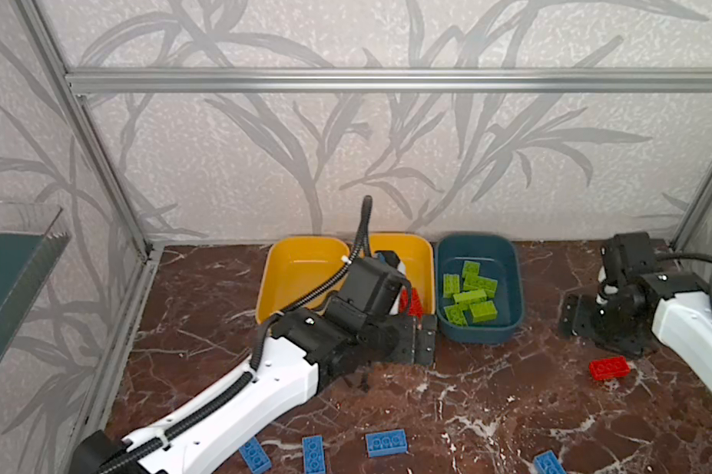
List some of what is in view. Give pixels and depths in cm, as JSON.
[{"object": "teal bin", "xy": [495, 332], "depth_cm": 107.7}]
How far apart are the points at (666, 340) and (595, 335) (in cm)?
18.9
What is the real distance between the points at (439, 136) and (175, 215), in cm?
58.8
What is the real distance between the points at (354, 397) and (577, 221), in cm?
63.6
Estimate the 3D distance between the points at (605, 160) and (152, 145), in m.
0.882
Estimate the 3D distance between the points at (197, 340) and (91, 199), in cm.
34.2
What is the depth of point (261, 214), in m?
1.217
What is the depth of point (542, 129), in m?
1.063
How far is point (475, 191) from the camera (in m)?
1.180
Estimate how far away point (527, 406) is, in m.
0.982
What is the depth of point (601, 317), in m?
0.785
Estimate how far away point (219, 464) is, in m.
0.505
